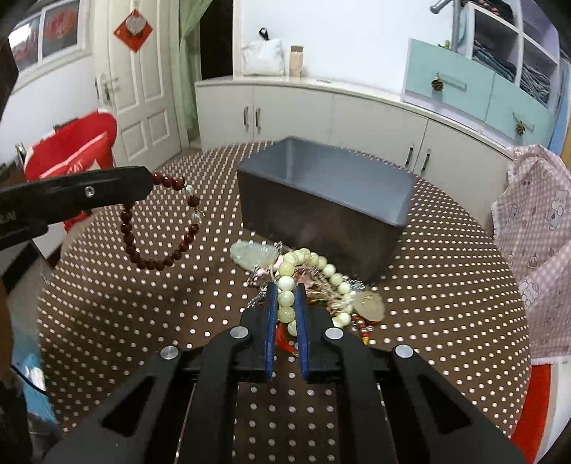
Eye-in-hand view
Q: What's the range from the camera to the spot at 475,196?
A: Approx. 66.3 cm
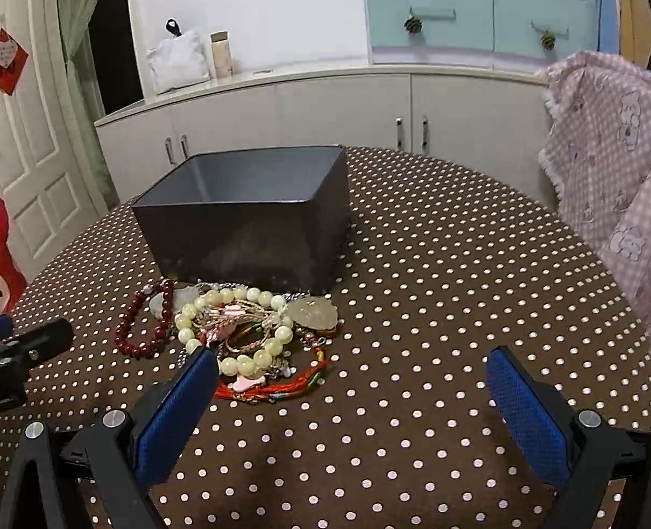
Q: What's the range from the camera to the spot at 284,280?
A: Approx. 20.9 cm
